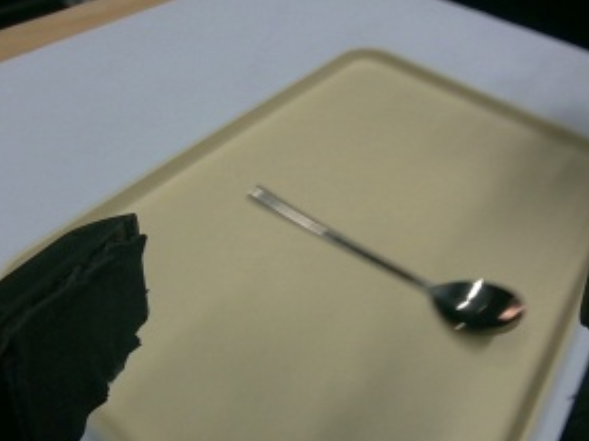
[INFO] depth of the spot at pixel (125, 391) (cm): 22
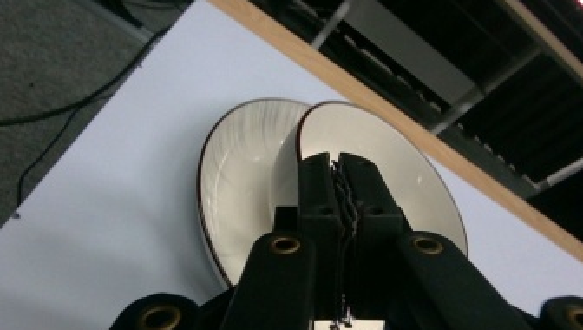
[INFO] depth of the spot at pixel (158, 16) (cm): 133
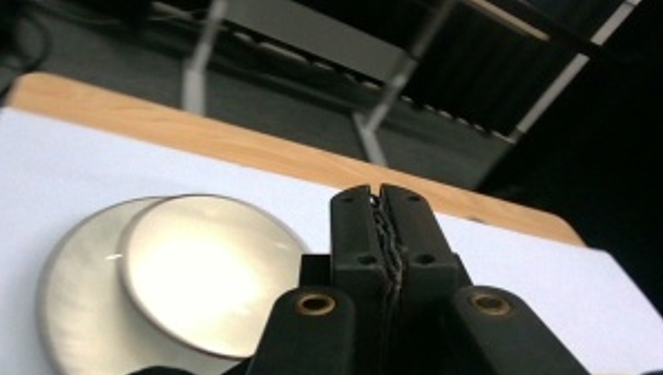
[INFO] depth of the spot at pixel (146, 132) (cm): 46
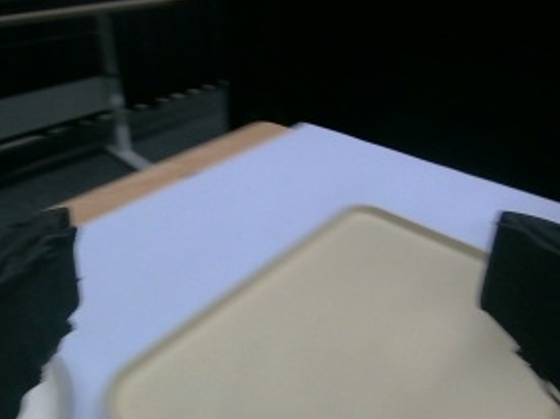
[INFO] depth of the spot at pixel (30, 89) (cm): 166
